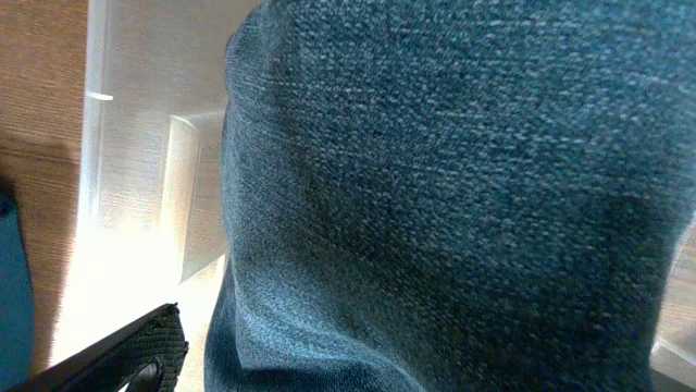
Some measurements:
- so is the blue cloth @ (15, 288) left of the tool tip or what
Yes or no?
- yes
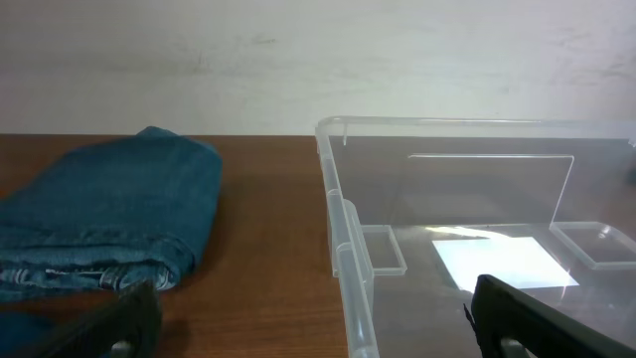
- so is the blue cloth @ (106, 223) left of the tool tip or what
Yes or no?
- yes
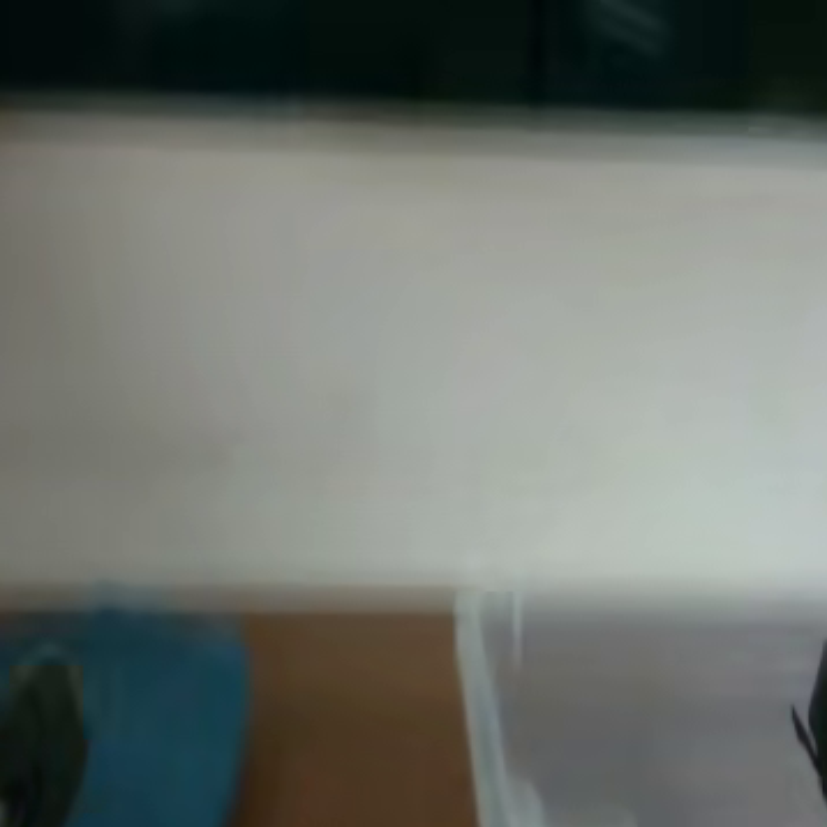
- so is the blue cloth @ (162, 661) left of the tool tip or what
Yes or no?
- yes
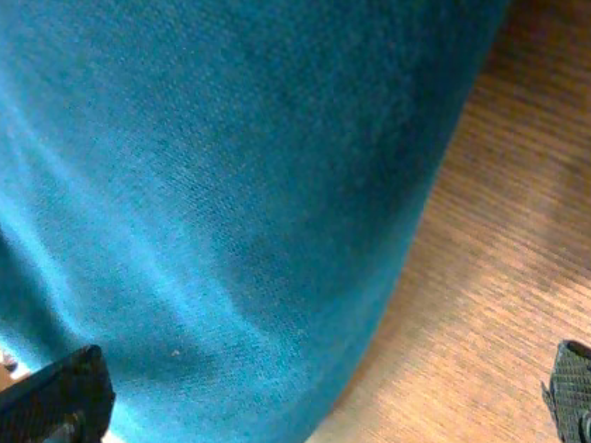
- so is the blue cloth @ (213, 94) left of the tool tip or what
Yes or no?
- yes
